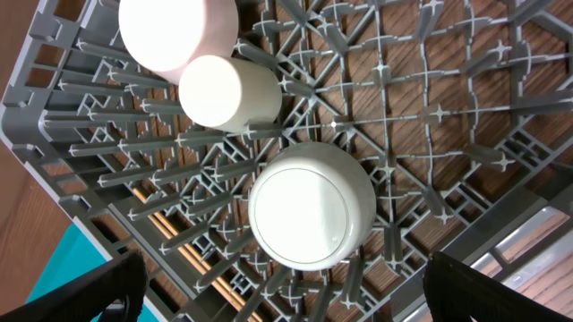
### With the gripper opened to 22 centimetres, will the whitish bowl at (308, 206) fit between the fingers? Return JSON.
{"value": true}

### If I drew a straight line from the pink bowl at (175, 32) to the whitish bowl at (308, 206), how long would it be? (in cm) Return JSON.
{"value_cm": 19}

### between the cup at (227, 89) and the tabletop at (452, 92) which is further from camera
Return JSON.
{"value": "tabletop"}

